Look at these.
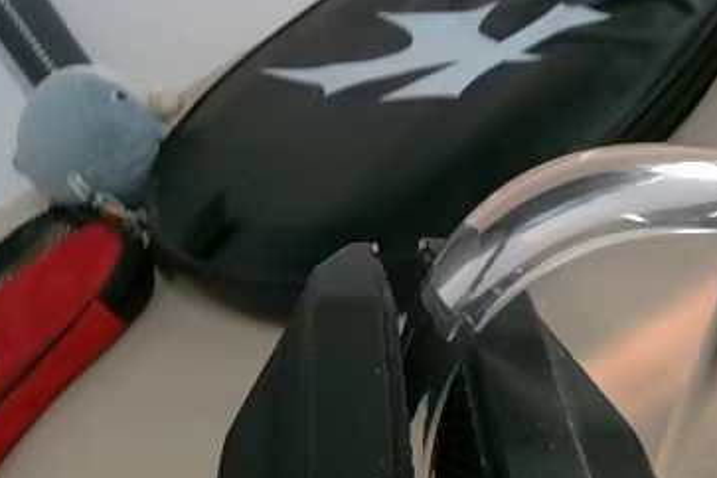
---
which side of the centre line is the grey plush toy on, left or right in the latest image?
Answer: left
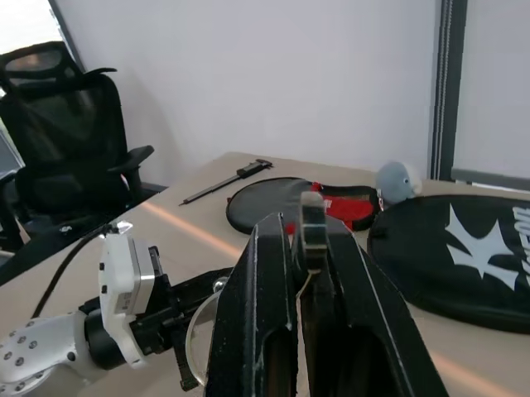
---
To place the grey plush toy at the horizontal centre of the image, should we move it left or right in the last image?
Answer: left
